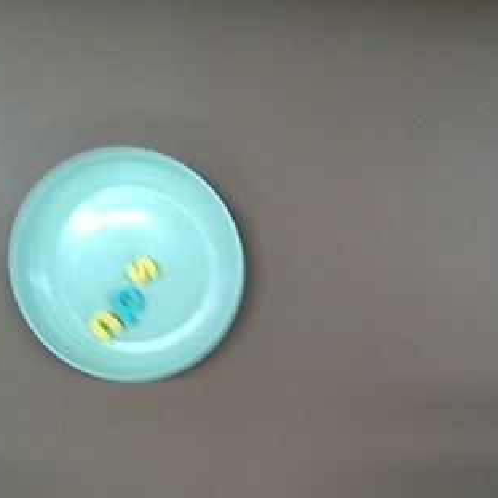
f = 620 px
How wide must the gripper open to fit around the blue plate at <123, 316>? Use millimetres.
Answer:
201 mm
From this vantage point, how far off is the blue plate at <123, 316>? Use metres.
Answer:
Roughly 0.553 m from the viewpoint.
